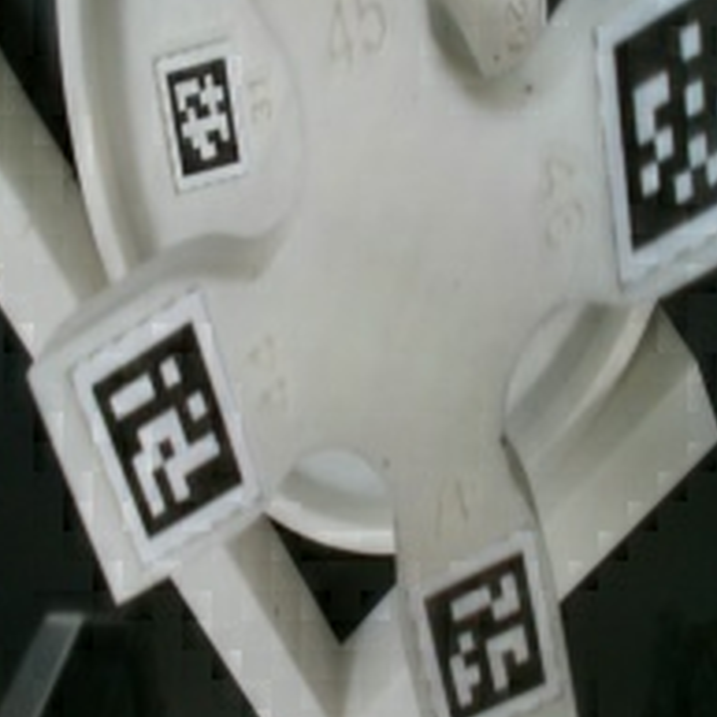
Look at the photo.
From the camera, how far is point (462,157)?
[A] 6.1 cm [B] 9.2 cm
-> B
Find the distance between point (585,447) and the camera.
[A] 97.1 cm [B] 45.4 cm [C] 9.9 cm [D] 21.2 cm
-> D
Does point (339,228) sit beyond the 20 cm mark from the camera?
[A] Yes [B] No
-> B
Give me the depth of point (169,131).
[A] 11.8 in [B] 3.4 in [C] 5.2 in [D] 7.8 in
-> D
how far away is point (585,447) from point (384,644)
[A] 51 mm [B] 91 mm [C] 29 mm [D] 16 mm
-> B
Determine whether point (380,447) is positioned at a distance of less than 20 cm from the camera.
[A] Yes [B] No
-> A
